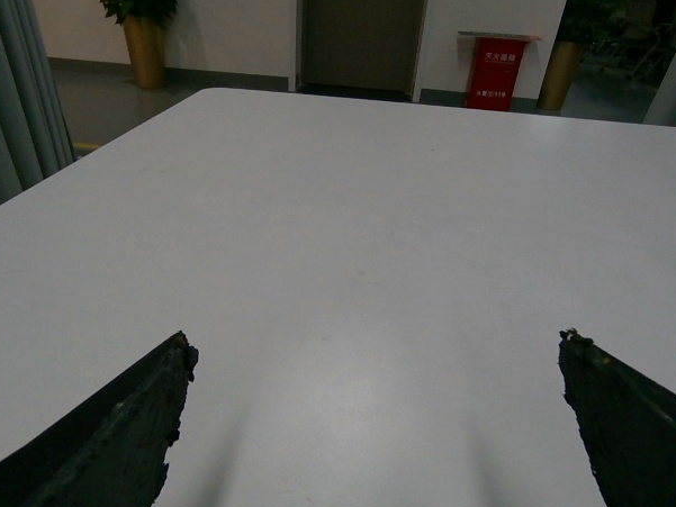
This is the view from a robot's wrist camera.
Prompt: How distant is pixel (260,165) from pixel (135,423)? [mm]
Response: about 391 mm

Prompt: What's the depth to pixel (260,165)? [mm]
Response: about 446 mm

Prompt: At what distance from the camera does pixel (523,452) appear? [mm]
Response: about 183 mm

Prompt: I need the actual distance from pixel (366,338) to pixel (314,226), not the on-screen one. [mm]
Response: about 129 mm

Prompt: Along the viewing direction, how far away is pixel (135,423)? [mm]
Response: about 75 mm

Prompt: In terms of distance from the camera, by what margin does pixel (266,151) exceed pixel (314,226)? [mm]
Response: about 140 mm

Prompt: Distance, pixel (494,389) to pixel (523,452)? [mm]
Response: about 34 mm

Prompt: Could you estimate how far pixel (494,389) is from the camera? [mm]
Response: about 211 mm

